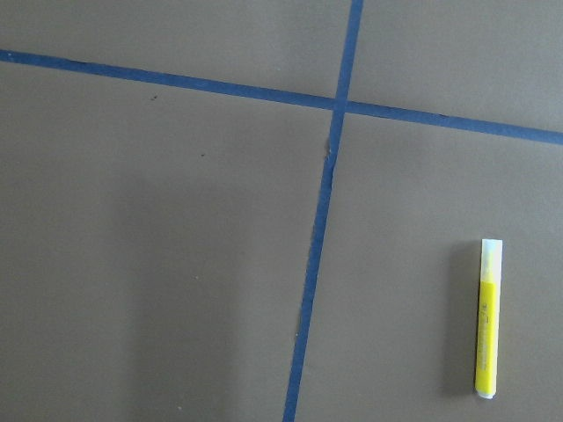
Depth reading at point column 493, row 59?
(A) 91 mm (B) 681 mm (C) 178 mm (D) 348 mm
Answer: D
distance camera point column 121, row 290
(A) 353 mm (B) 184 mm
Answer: A
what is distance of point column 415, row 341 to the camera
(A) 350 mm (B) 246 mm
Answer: A
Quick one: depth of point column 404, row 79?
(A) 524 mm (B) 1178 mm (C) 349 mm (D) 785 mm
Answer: C
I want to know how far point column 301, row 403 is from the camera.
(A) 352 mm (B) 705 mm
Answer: A
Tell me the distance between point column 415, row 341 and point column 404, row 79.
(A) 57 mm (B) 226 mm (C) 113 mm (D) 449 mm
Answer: B
